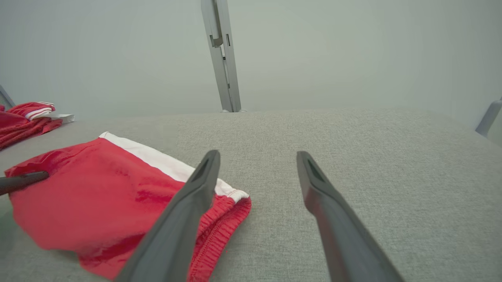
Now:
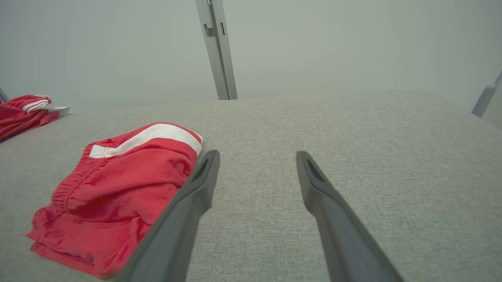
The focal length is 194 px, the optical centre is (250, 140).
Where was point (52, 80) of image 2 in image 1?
[57, 86]
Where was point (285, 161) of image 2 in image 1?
[290, 184]
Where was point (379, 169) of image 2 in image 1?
[388, 197]
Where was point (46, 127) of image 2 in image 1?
[48, 134]
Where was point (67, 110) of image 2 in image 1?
[70, 118]
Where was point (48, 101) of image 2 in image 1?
[51, 109]
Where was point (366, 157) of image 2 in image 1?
[373, 183]
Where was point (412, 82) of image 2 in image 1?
[417, 97]
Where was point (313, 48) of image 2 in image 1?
[318, 61]
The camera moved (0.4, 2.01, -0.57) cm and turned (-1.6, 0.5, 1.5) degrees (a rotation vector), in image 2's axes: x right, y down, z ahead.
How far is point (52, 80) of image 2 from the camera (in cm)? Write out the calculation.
Same point in image 1: (57, 86)
Lens distortion: too large to triangulate
Estimated depth: about 75.4 cm
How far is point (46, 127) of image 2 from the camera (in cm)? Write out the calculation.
Same point in image 1: (48, 134)
Lens distortion: too large to triangulate
Estimated depth: about 44.4 cm
